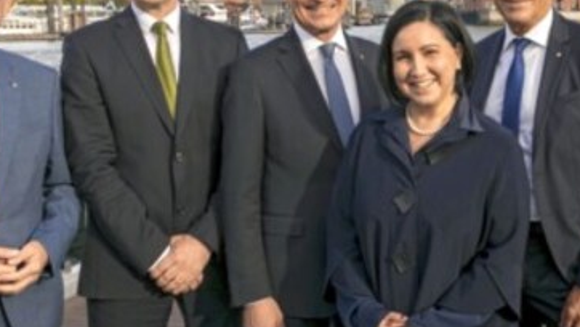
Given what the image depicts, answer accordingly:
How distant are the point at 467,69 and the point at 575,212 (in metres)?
0.53

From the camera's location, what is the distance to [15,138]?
245 centimetres

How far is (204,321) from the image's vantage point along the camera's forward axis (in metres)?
2.77

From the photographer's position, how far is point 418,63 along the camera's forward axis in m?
2.18

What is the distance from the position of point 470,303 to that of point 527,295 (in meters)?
0.39

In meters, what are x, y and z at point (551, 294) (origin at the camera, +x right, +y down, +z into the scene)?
(0.78, 0.39, 2.42)

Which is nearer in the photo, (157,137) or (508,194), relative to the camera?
(508,194)

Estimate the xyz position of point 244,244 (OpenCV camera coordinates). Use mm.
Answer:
(-129, 237, 2528)

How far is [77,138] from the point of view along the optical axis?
105 inches

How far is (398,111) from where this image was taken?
90.8 inches

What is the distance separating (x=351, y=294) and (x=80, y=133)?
38.9 inches

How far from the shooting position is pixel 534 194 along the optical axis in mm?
2401

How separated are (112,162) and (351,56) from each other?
2.67 feet

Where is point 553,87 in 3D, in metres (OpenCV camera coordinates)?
(0.78, -0.23, 2.41)

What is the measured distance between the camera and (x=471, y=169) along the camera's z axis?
7.08ft

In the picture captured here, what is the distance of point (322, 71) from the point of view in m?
2.66

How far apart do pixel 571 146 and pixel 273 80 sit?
0.92m

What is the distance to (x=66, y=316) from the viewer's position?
3.95 meters

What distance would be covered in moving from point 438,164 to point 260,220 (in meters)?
0.65

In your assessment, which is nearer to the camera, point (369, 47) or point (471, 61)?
point (471, 61)

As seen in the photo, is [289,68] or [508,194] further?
[289,68]
